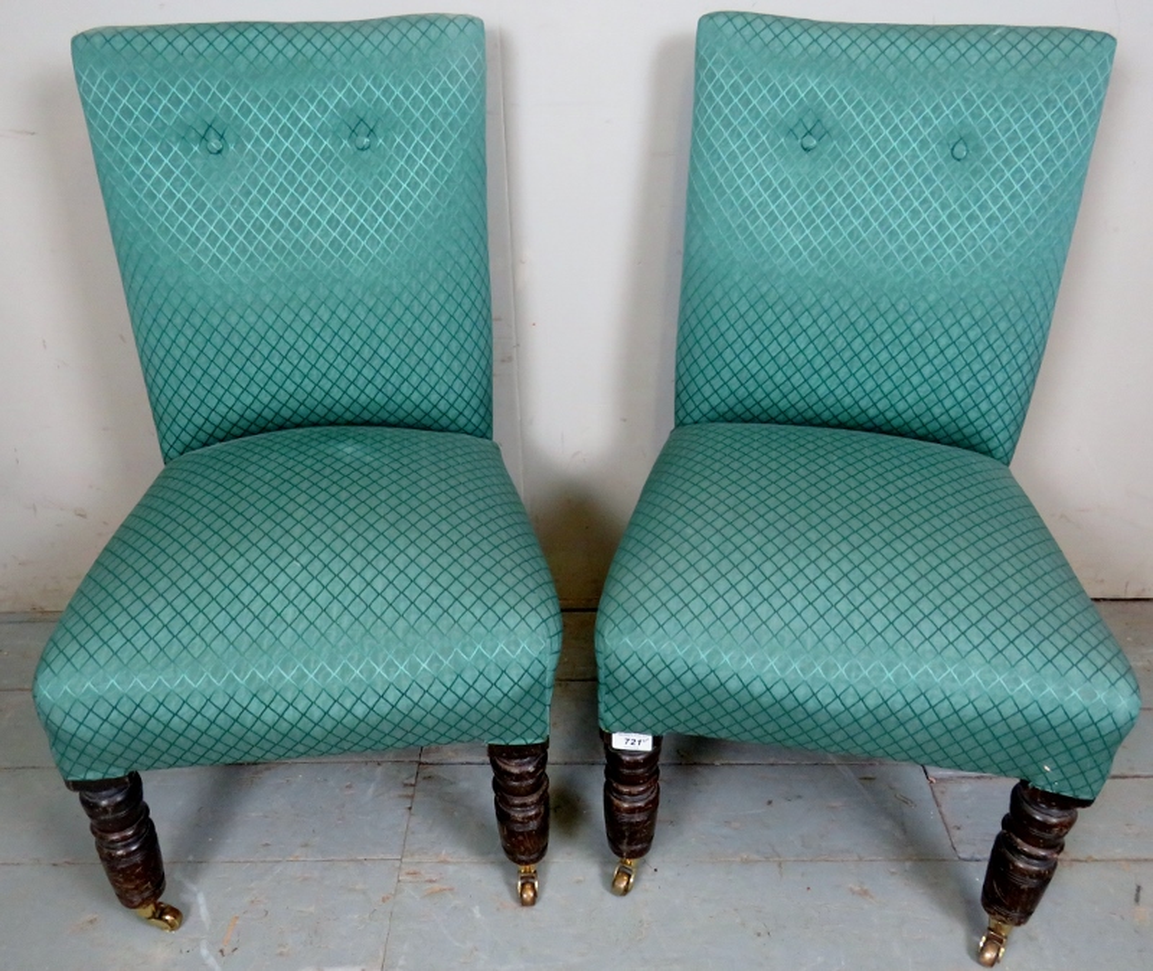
> I'd like the distance from the camera to the spot at (219, 581). Answer in a sentence.
The distance from the camera to the spot at (219, 581) comes out to 1.49 metres.
> Please report the distance between the lens and the spot at (767, 693). Answer in a sentence.
In this image, the depth of the spot at (767, 693) is roughly 1.47 metres.
> Less than 0.76 metres from the camera: is that where the chair seat cushion @ (856, 610) is?
no
> The dark wood leg @ (1024, 862) closer than the spot at (2, 811)?
yes
